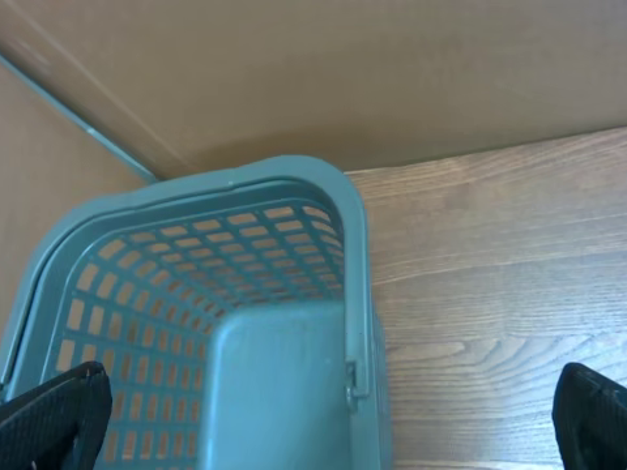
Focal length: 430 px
Tell me how far into the scene the point at (17, 94) sits, measured from the camera. Answer in m. Leave out the unit.
0.562
I need the depth offset of the point at (294, 142) relative to the point at (597, 105), please. Answer in m. Leave out the unit.
0.130
Tell me the distance from the camera to the teal basket seen at (192, 287). Answer in m. Leave out the unit.
0.505
Could you estimate how far the point at (477, 222) is from the camera, in m? Leave out the unit.
0.542
Check which of the point at (302, 426) and the point at (218, 172) is farther from the camera.
point at (302, 426)
Looking at this photo, what's the depth of the point at (499, 124), in m? Leave out the unit.
0.548
what is distance between the teal basket seen at (192, 287) and the point at (17, 94)
Answer in m. Leave out the unit.
0.354
